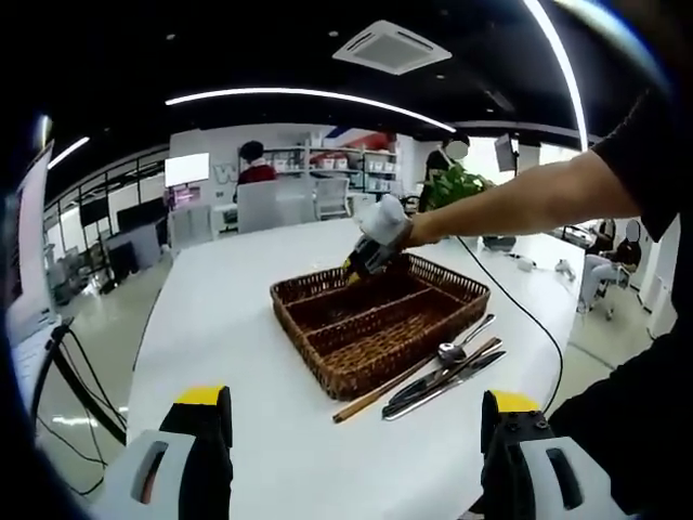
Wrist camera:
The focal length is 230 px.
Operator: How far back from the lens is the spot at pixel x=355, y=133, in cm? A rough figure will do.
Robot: 459
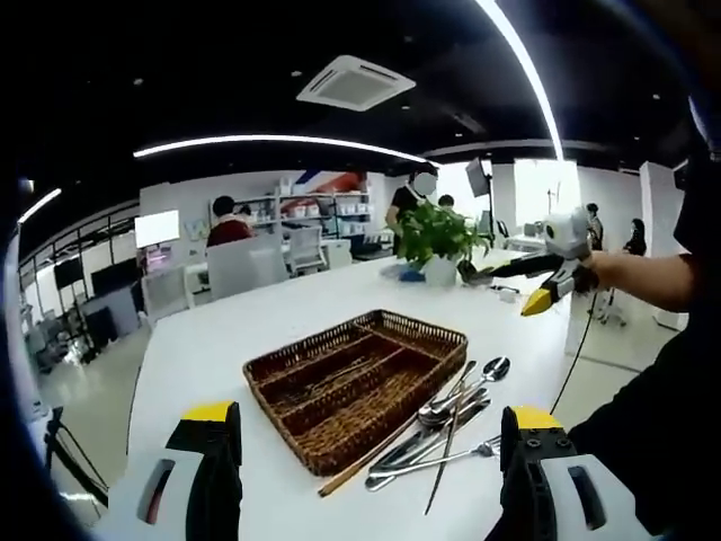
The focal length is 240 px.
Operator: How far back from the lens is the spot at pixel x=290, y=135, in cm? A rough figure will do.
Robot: 301
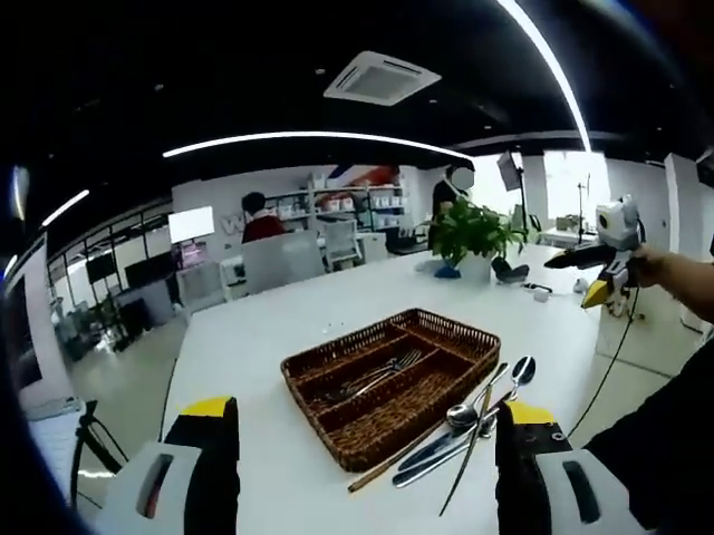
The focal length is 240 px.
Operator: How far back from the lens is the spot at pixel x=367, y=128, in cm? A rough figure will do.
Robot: 339
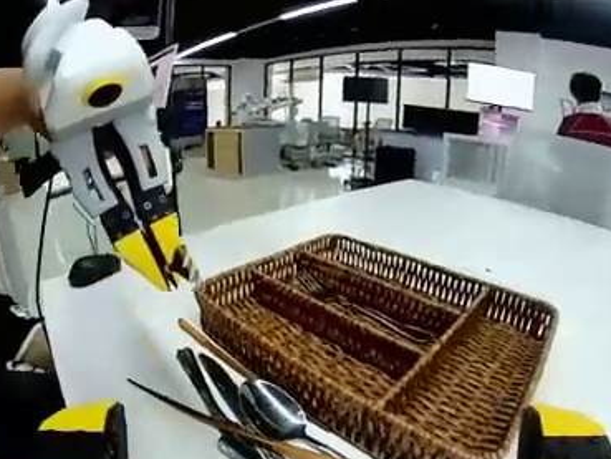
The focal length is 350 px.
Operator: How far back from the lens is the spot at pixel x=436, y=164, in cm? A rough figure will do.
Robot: 421
